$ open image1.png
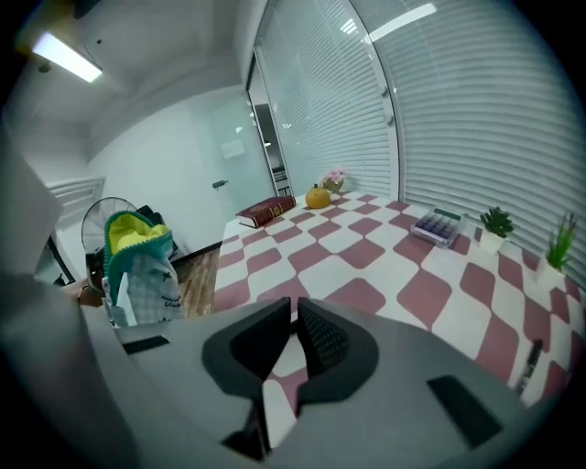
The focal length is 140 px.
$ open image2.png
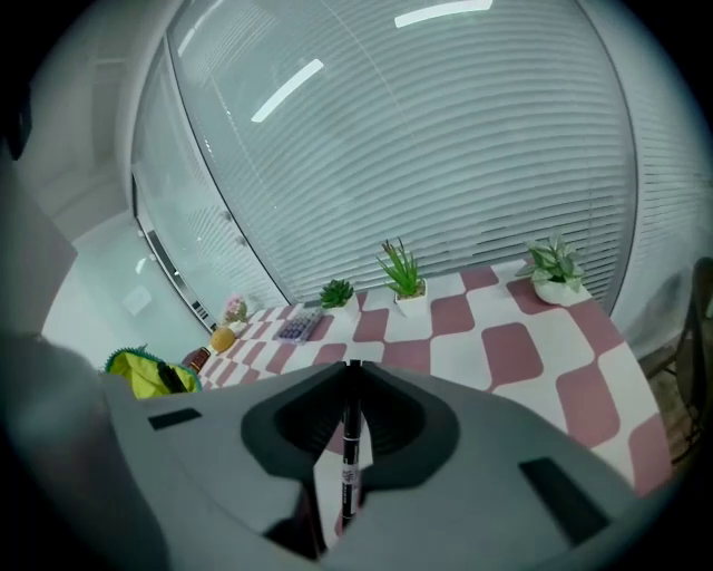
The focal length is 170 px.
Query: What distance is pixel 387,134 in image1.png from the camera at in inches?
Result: 13.3
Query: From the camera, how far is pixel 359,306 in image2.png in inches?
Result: 15.1
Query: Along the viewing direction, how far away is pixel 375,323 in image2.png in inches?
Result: 12.2
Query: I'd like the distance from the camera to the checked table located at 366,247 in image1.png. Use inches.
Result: 10.3
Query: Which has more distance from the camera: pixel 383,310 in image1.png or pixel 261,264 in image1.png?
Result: pixel 261,264 in image1.png
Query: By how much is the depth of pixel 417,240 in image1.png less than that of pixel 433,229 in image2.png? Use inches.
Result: 3.8
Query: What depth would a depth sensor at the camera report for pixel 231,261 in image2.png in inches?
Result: 24.0
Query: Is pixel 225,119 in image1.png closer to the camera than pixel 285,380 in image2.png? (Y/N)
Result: N
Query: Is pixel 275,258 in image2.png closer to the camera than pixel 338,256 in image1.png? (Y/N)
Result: N
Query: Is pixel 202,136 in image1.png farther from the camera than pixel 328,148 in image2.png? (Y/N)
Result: Y
